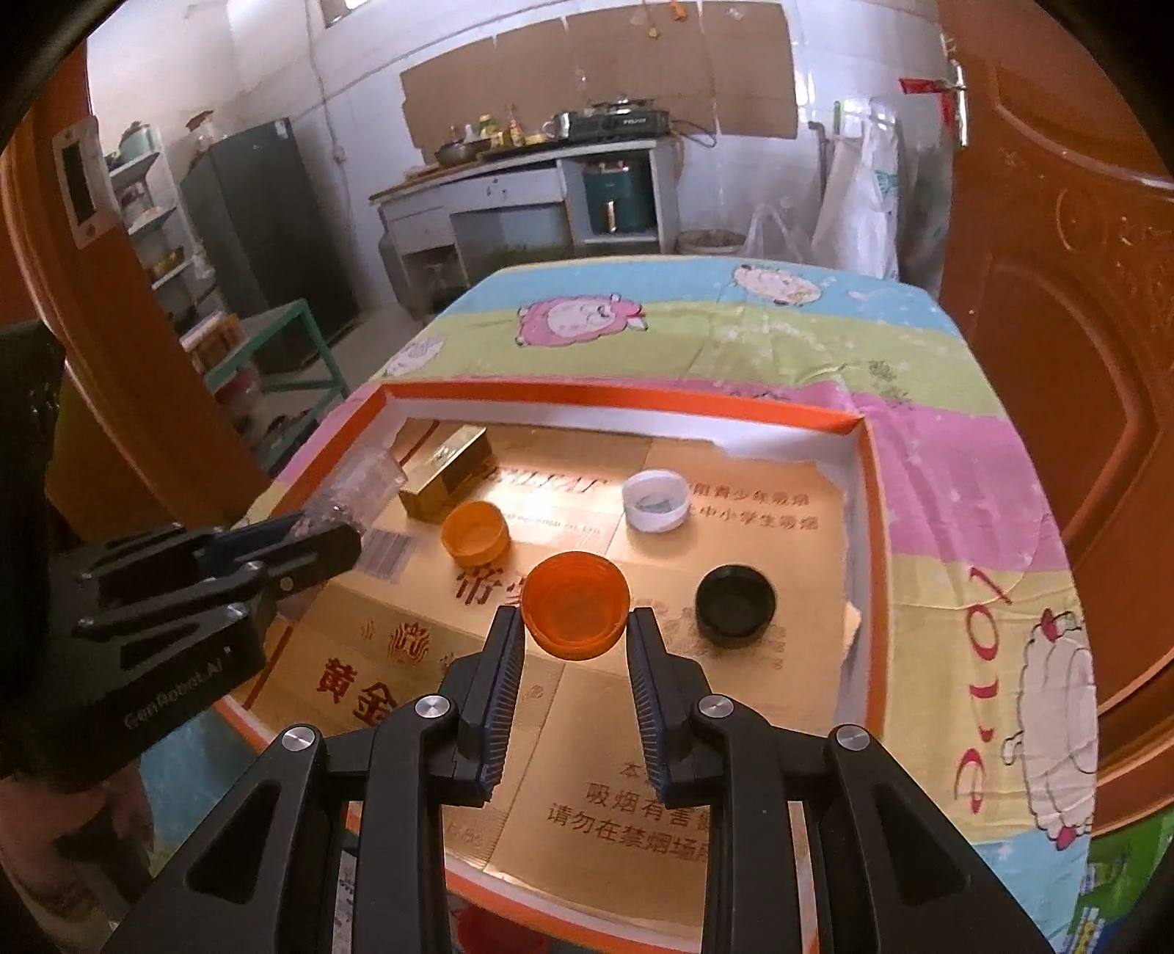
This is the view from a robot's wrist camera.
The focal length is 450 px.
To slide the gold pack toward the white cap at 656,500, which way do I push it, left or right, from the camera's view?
right
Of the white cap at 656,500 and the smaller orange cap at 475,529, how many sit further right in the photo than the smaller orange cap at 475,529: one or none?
one
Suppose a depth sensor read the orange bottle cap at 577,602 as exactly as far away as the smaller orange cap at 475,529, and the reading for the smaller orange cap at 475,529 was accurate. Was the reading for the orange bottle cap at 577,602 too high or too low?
too high
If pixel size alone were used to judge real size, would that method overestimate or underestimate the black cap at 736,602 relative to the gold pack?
overestimate
